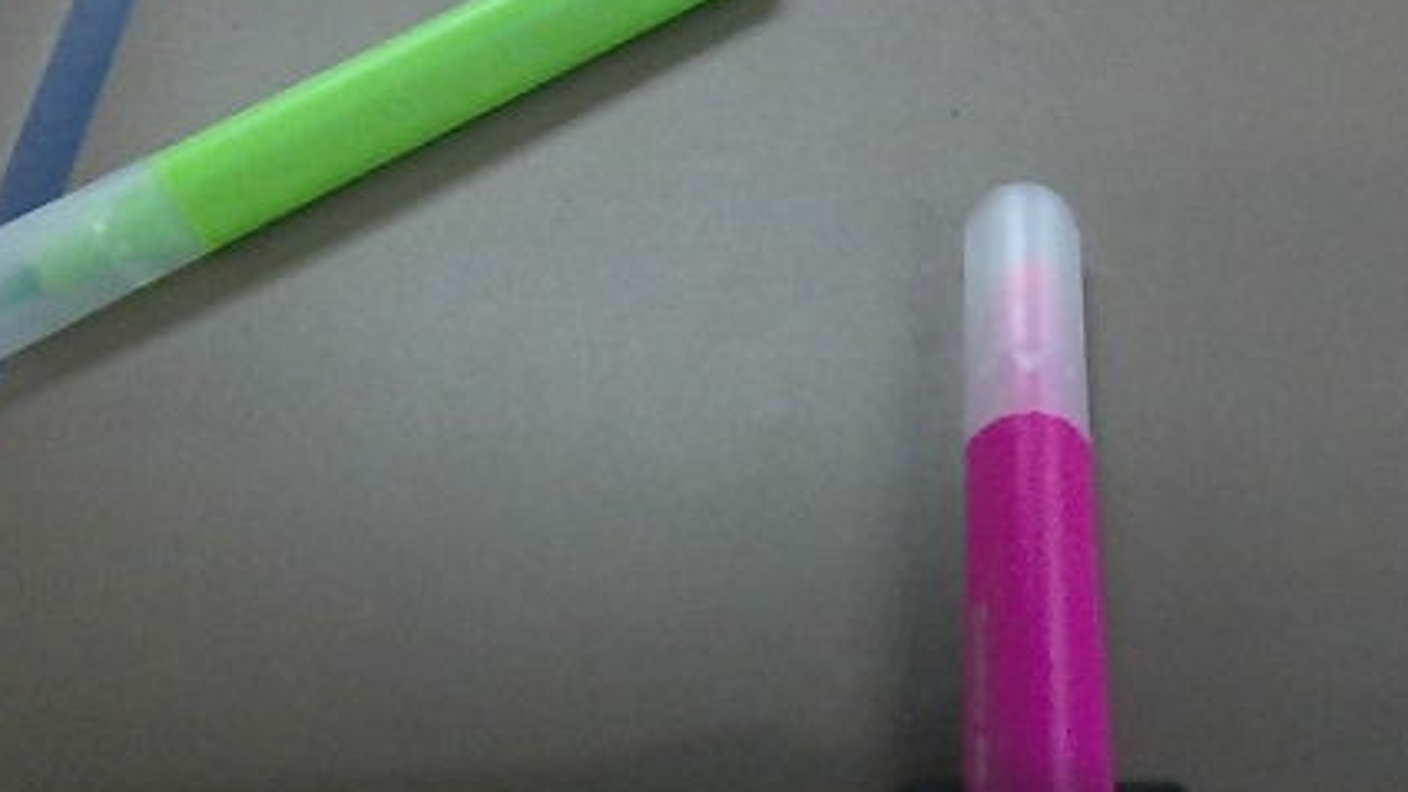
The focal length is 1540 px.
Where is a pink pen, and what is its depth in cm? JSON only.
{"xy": [1035, 598], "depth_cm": 17.1}
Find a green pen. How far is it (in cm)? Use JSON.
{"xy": [28, 280], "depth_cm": 20.4}
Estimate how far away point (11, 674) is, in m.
0.185
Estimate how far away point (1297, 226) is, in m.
0.214
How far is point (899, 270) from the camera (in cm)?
21.3
